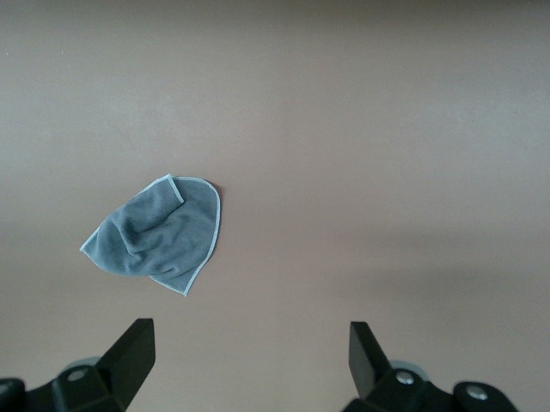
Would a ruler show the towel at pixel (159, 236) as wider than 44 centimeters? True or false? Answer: false
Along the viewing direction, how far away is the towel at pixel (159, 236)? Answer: 58.2 centimeters
